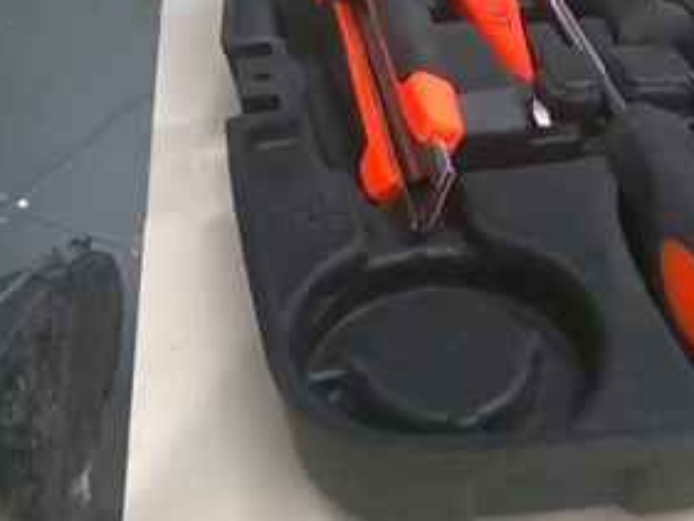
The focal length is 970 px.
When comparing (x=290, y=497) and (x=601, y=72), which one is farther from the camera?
(x=601, y=72)

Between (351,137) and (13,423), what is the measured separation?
184 millimetres

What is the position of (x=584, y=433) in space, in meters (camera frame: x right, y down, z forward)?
(0.039, 0.028, 0.162)

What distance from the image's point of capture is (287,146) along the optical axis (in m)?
0.241

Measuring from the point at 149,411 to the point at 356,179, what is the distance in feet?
0.240

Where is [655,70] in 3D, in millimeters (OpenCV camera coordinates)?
(83, -51, 254)

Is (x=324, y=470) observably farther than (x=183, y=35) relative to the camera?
No

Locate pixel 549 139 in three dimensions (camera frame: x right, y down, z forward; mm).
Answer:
(51, -31, 243)

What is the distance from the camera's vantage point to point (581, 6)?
295 millimetres

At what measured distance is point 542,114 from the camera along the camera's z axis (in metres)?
0.248

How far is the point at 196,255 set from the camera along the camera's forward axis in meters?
0.244

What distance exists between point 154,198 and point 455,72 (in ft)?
0.287

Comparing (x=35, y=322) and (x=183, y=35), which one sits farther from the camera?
(x=183, y=35)

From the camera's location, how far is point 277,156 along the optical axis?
0.238 meters

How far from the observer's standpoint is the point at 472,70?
0.258m

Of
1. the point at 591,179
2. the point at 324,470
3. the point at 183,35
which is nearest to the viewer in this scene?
the point at 324,470

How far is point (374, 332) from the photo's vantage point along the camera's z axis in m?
0.199

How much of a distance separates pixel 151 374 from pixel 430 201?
72 millimetres

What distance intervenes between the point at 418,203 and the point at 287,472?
67 mm

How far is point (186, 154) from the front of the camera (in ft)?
0.906

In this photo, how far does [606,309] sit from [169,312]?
0.100 metres

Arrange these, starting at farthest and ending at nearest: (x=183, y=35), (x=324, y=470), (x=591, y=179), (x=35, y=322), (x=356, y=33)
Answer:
(x=183, y=35) → (x=356, y=33) → (x=591, y=179) → (x=324, y=470) → (x=35, y=322)

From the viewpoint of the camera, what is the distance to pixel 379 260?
0.690 ft
